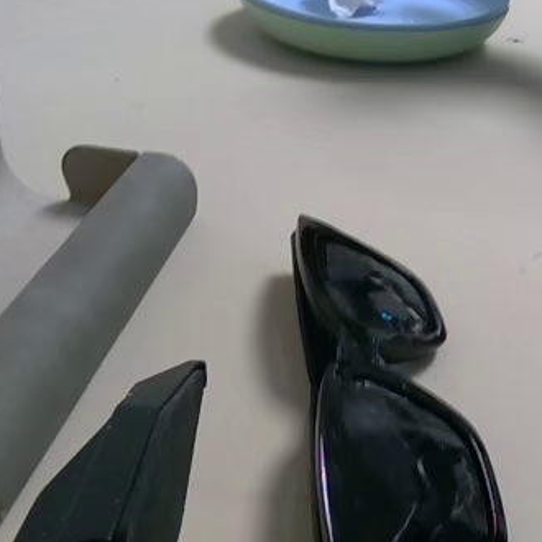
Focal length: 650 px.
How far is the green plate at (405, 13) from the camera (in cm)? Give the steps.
Actual size ≈ 17.2 cm
Edges: (250, 13), (506, 13)
Size in pixels = 506 - 250 = 256 px
Distance from the camera = focal length * actual size / size in pixels = 650 * 17.2 / 256 = 43.7 cm
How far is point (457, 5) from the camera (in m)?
0.504
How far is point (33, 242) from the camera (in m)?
0.260
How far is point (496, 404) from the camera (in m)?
0.210
